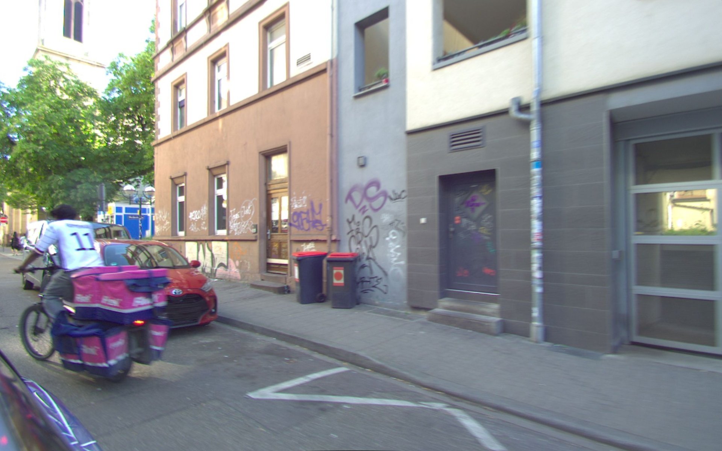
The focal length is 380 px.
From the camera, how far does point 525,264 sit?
5500 mm

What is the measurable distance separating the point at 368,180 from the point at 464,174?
2.02 metres

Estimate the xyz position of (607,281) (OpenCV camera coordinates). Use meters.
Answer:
(3.23, 0.71, 4.81)

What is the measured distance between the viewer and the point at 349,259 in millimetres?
7187

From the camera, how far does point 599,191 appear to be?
487cm

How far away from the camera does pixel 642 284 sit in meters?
5.25

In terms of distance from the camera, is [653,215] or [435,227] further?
[435,227]

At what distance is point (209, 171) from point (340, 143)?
19.3ft

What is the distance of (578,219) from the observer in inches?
199

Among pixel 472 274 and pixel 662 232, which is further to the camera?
pixel 472 274

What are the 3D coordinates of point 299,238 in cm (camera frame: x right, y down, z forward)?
(-132, 34, 889)

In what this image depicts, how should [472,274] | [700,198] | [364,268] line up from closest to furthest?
1. [700,198]
2. [472,274]
3. [364,268]

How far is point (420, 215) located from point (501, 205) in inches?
55.5

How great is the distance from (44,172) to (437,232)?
86.7ft

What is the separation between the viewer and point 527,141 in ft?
18.0

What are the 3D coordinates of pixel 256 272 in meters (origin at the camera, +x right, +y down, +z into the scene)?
(-2.70, 1.29, 10.24)

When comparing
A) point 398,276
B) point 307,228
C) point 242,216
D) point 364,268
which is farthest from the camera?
point 242,216

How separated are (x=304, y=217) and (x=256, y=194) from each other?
216cm

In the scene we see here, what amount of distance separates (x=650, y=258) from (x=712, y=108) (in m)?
2.00

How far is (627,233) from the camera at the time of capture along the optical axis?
5.34 m

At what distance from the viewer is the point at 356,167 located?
25.8ft

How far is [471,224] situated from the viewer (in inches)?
251

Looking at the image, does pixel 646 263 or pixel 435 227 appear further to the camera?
pixel 435 227
